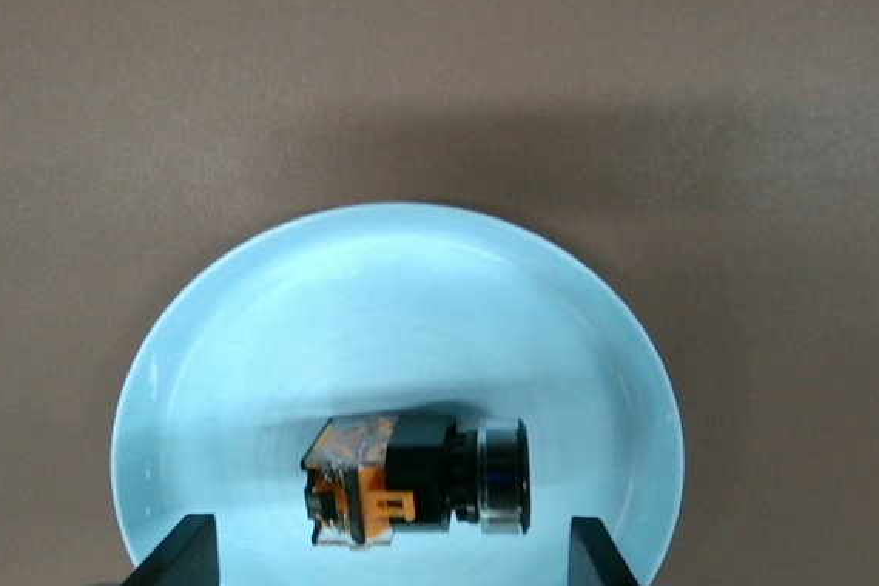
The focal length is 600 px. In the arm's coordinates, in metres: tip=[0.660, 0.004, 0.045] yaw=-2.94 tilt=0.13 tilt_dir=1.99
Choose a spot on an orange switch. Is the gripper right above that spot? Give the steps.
Orange switch: at (414, 481)
Going straight down, the gripper lands at: (394, 525)
Gap right in the image ≈ 0.007 m
Gap up in the image ≈ 0.014 m
Image right, in the arm's axes = (cos(yaw), sin(yaw)) = (cos(-2.94), sin(-2.94)) = (-0.980, -0.200)
Image up, in the arm's axes = (-sin(yaw), cos(yaw)) = (0.200, -0.980)
Move = gap right × image right + gap up × image up = 0.007 × (-0.980, -0.200) + 0.014 × (0.200, -0.980) = (-0.004, -0.015) m
New position = tip + move = (0.660, 0.004) + (-0.004, -0.015) = (0.656, -0.011) m
Length of the move = √((-0.004)² + (-0.015)²) = 0.016 m
Lined up (within 0.02 m)? 0.016 < 0.02, so yes
